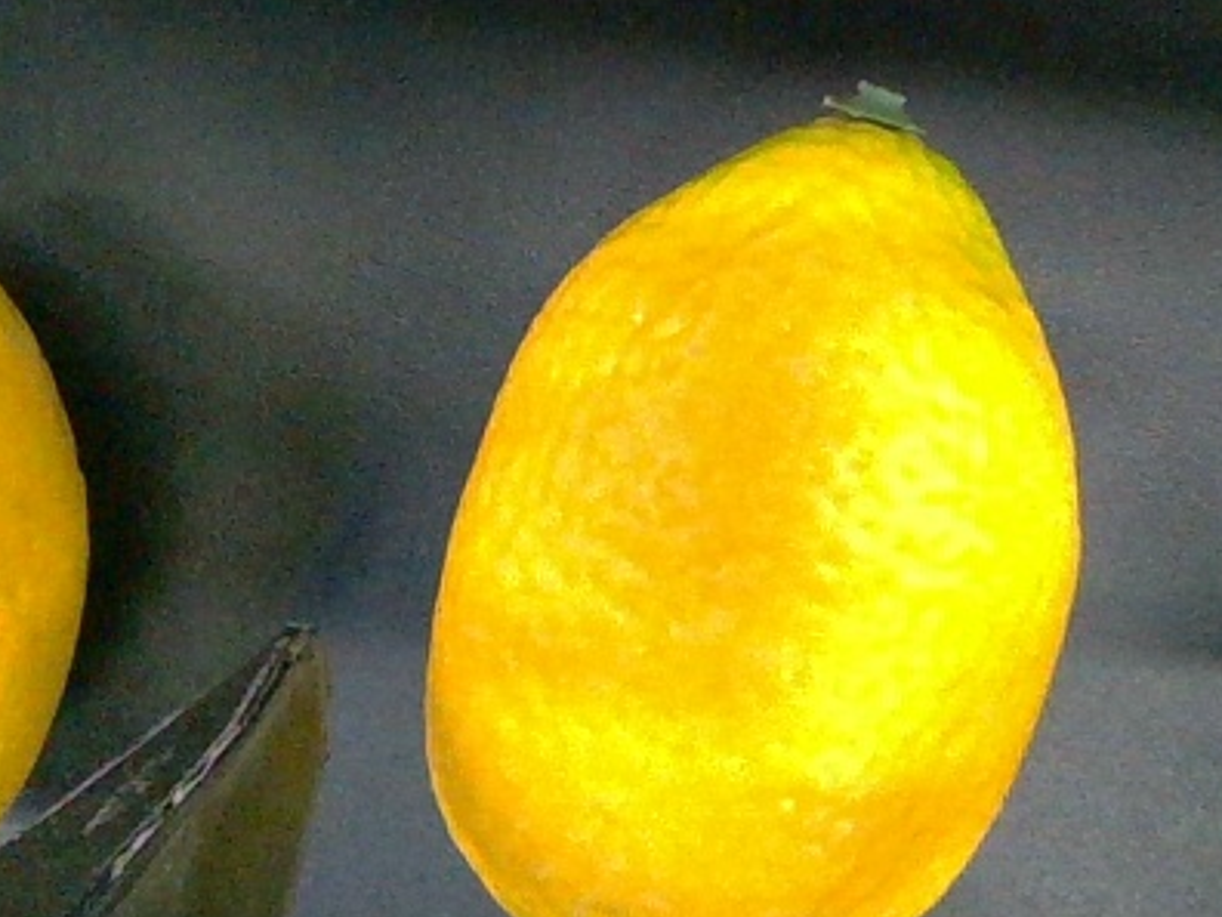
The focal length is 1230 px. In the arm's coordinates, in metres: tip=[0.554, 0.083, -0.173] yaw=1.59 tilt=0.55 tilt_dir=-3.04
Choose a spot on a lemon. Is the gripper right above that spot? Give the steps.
Lemon: pixel (754, 575)
Spot straight below the gripper: (812, 675)
Gap right in the image ≈ -0.004 m
Gap up in the image ≈ 0.009 m
Image right, in the arm's axes = (cos(yaw), sin(yaw)) = (cos(1.59), sin(1.59)) = (-0.019, 1.000)
Image up, in the arm's axes = (-sin(yaw), cos(yaw)) = (-1.000, -0.019)
Move = gap right × image right + gap up × image up = -0.004 × (-0.019, 1.000) + 0.009 × (-1.000, -0.019) = (-0.009, -0.004) m
Goal = tip + move = (0.554, 0.083) + (-0.009, -0.004) = (0.545, 0.079) m
Distance to move = √((-0.009)² + (-0.004)²) = 0.010 m
Lined up (within 0.02 m)? 0.010 < 0.02, so yes
